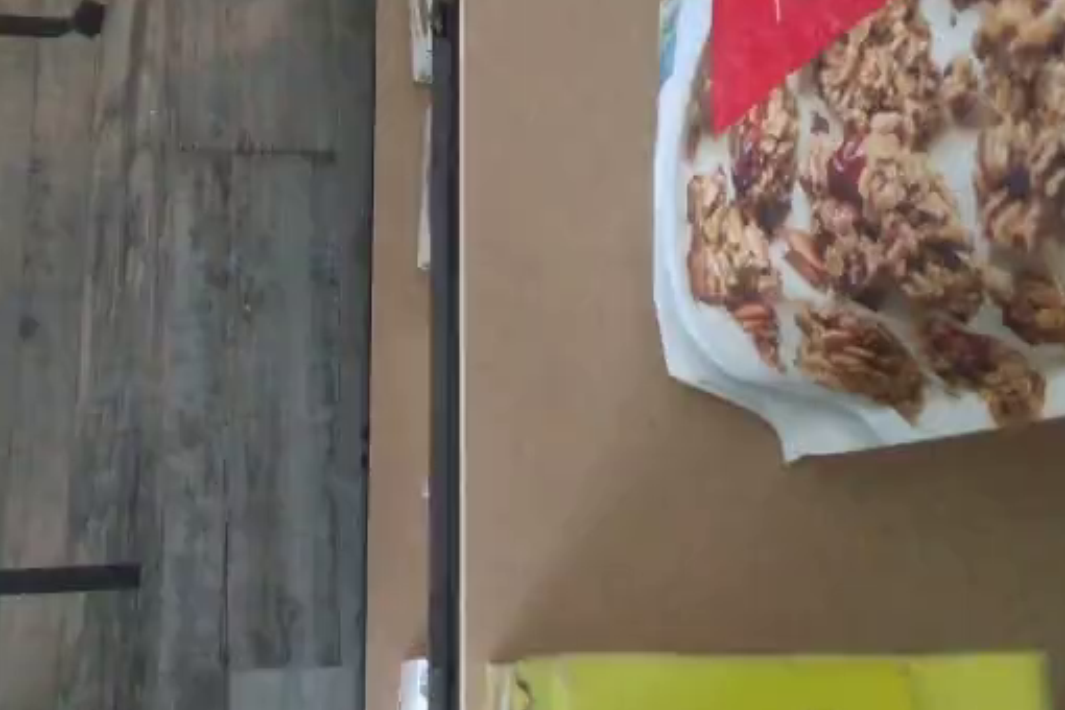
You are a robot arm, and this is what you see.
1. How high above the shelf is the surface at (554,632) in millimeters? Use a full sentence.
Relative to the shelf, the height of the surface at (554,632) is 0 millimetres.
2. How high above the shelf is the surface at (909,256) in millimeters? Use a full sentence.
The surface at (909,256) is 88 millimetres above the shelf.
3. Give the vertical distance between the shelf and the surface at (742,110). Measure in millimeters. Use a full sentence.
Measured up from the shelf, the surface at (742,110) is at 55 millimetres.
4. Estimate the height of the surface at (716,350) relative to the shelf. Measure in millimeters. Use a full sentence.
The surface at (716,350) is 24 millimetres above the shelf.
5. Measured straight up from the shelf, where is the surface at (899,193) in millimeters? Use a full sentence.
The surface at (899,193) is 91 millimetres above the shelf.
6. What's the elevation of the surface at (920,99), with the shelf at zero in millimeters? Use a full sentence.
Relative to the shelf, the height of the surface at (920,99) is 101 millimetres.
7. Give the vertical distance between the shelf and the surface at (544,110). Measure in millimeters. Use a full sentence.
Measured up from the shelf, the surface at (544,110) is at 0 millimetres.
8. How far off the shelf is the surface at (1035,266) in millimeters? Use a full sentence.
Relative to the shelf, the height of the surface at (1035,266) is 107 millimetres.
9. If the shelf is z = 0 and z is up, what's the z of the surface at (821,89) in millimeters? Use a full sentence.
Relative to the shelf, the height of the surface at (821,89) is 79 millimetres.
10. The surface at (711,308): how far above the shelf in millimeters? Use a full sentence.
Relative to the shelf, the height of the surface at (711,308) is 31 millimetres.
